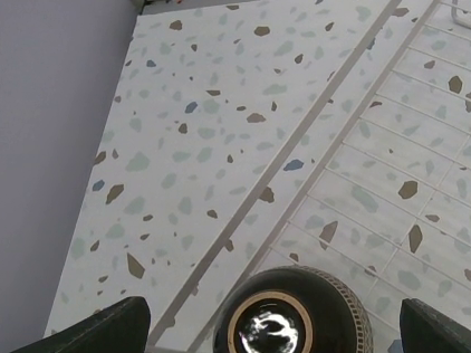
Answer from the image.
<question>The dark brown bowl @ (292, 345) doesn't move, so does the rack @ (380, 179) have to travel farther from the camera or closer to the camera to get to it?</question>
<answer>Closer</answer>
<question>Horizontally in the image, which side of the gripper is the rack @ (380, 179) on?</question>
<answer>Right</answer>
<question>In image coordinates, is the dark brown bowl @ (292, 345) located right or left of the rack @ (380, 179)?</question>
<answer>Left</answer>
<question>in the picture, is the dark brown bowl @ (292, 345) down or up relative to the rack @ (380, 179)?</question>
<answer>Down</answer>
